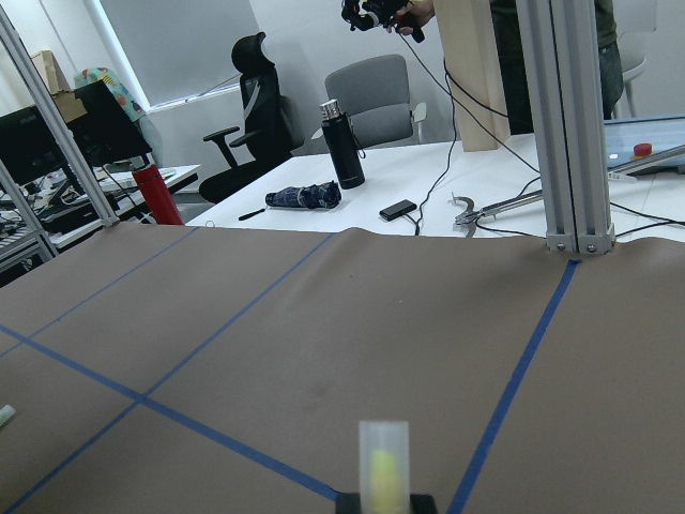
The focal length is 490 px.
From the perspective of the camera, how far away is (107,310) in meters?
0.860

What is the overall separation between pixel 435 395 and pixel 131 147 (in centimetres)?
198.3

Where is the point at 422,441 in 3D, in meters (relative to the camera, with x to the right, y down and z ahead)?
(0.067, 0.157, 0.414)

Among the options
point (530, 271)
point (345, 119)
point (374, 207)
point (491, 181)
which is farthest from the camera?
point (345, 119)

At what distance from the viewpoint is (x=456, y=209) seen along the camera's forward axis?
102.2 centimetres

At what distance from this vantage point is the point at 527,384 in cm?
43.3

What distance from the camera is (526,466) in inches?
14.44

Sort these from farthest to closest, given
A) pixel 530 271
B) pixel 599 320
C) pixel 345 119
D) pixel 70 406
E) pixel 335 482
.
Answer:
pixel 345 119
pixel 70 406
pixel 530 271
pixel 599 320
pixel 335 482

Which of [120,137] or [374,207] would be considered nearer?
[374,207]

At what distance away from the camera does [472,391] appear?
0.445 metres

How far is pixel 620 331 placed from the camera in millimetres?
453

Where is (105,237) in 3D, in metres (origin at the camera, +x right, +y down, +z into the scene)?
(-0.612, -0.047, 1.272)

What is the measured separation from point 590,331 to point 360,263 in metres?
0.333

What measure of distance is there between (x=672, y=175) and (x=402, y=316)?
626mm

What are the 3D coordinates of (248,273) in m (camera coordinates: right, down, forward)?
(-0.154, 0.030, 0.812)

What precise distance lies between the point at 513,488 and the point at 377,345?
8.61 inches

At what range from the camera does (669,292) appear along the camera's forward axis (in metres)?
0.476

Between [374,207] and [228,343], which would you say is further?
[374,207]

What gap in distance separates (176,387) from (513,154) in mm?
937

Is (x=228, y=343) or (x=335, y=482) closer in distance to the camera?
(x=335, y=482)

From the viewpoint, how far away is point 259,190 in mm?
1593

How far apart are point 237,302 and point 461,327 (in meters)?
0.352

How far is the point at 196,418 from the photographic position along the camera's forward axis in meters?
0.533
